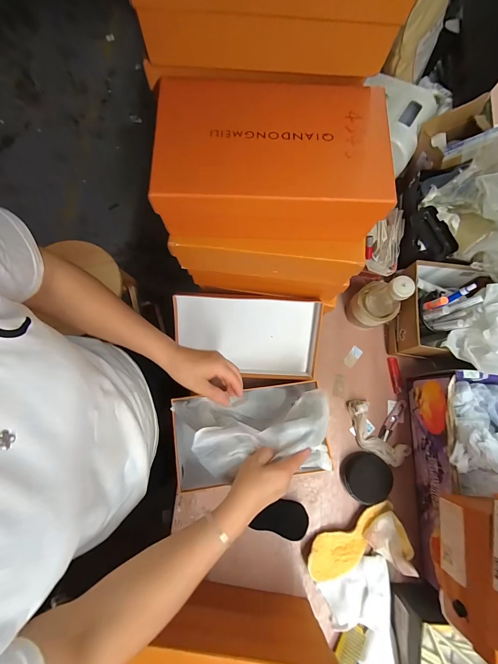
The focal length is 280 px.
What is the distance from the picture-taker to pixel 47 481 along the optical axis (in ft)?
0.760

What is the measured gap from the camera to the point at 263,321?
0.590 meters

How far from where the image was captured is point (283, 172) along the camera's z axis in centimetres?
53.3

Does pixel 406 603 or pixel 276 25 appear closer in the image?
pixel 276 25

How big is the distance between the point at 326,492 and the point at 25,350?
0.592 metres

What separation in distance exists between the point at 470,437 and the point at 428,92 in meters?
0.780

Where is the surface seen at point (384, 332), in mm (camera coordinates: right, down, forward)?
(309, 0, 650)

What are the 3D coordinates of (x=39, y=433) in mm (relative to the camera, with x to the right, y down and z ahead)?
(-172, 83, 234)

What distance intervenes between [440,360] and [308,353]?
302mm

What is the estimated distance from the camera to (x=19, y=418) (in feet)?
0.729

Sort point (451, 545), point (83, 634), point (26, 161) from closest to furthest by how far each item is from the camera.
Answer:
1. point (83, 634)
2. point (451, 545)
3. point (26, 161)

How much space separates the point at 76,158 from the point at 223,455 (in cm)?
165.9

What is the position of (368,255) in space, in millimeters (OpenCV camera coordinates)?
(281, -182, 672)

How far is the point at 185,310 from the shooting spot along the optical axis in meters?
0.570

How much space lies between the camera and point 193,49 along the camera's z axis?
0.327 m

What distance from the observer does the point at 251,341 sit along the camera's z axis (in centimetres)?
61.3

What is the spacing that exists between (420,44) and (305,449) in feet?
3.023

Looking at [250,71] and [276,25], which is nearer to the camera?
[276,25]

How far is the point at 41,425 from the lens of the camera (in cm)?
23.7

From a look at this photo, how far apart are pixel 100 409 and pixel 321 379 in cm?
46.4

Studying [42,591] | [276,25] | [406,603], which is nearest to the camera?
[42,591]

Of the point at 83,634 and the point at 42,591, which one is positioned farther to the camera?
the point at 83,634

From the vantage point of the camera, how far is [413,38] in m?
0.624
